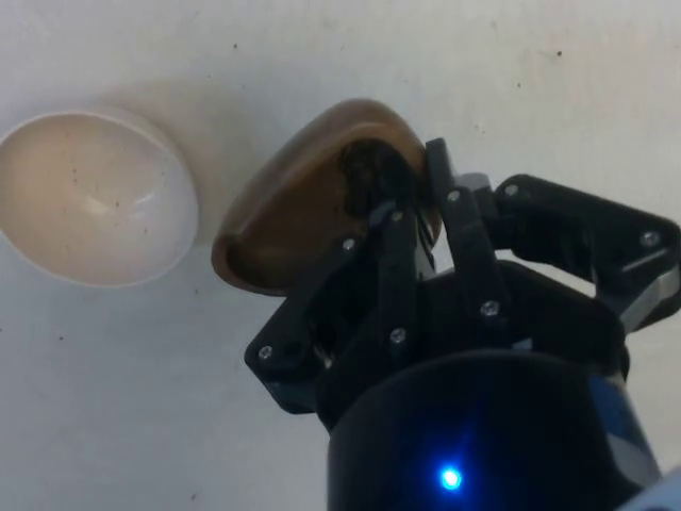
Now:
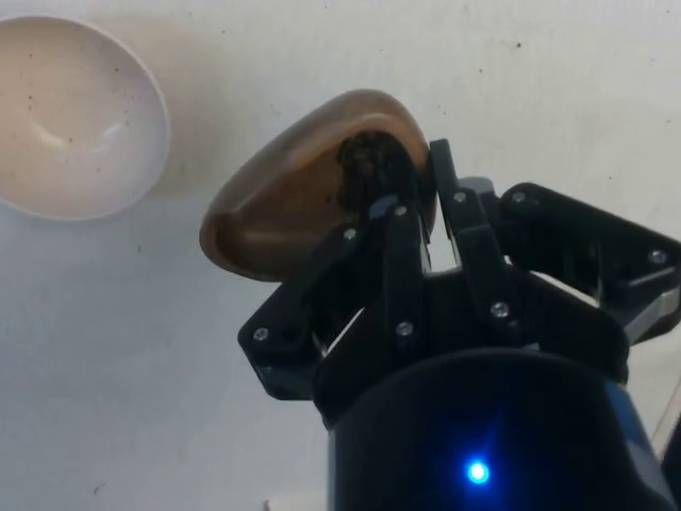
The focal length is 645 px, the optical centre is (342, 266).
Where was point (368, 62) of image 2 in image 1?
[394, 94]
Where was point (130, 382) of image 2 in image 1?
[208, 405]
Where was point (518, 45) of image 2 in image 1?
[559, 53]
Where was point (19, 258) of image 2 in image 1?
[92, 308]
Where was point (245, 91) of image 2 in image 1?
[273, 138]
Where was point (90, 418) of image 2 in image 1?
[178, 437]
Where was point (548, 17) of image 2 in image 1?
[590, 19]
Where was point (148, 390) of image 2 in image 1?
[225, 411]
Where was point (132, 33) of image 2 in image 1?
[157, 100]
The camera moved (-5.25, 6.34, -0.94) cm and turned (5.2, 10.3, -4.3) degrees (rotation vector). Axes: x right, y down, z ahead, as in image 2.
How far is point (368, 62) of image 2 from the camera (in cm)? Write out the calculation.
Same point in image 1: (394, 94)
Lens distortion: small
Corrected for the turn = (394, 94) rotated by (-5.2, -10.3, 4.3) degrees = (288, 155)
Parallax in y = 155 - 62 = 93 px
Pixels from centre = 155 - 266 = -111 px
Depth = (focal length * move down - pixels from centre * move ahead) / parallax = (645 * 6.34 - (-111) * (-0.94)) / 93 = (4089.3 - 104.34) / 93 = 3984.96 / 93 = 42.8 cm
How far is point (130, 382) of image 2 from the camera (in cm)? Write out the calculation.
Same point in image 1: (208, 405)
Lens distortion: small
Corrected for the turn = (208, 405) rotated by (-5.2, -10.3, 4.3) degrees = (62, 462)
Parallax in y = 462 - 382 = 80 px
Pixels from centre = 462 - 266 = 196 px
Depth = (focal length * move down - pixels from centre * move ahead) / parallax = (645 * 6.34 - 196 * (-0.94)) / 80 = (4089.3 - (-184.24)) / 80 = 4273.54 / 80 = 53.4 cm
